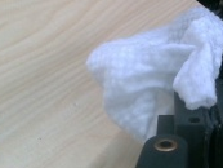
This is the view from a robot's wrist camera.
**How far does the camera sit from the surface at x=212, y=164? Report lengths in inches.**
3.1 in

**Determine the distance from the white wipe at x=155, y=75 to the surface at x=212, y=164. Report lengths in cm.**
4.3 cm

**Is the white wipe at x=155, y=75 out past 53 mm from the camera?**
yes

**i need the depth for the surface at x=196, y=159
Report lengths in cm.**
7.8 cm

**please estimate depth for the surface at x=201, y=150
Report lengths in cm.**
7.8 cm

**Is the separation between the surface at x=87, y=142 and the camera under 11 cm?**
no

